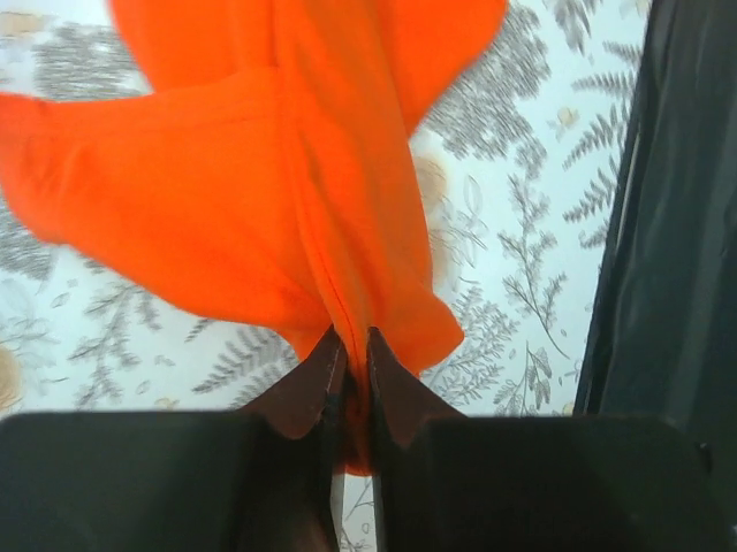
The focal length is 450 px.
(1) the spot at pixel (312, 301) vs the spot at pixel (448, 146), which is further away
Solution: the spot at pixel (448, 146)
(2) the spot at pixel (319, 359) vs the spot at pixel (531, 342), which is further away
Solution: the spot at pixel (531, 342)
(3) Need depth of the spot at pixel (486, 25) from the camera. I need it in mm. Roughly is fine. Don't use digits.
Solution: two hundred thirty-two millimetres
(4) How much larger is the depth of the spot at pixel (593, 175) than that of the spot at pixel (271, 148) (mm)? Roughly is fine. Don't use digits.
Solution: fifty-one millimetres
